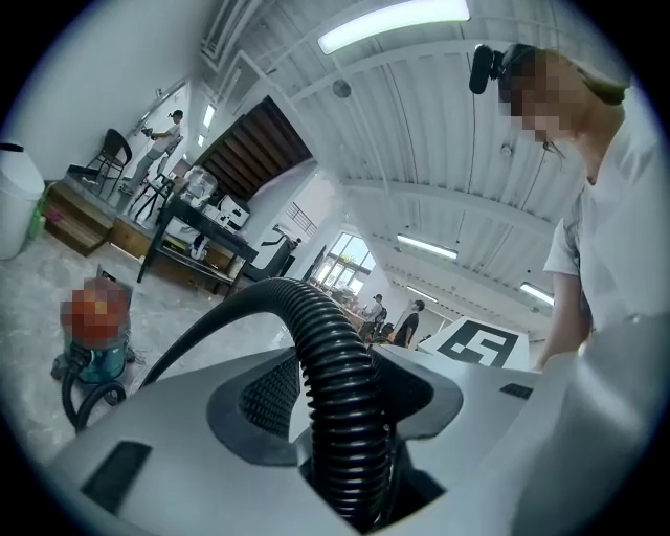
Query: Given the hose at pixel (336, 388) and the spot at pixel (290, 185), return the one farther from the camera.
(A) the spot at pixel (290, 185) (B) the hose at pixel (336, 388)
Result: (A) the spot at pixel (290, 185)
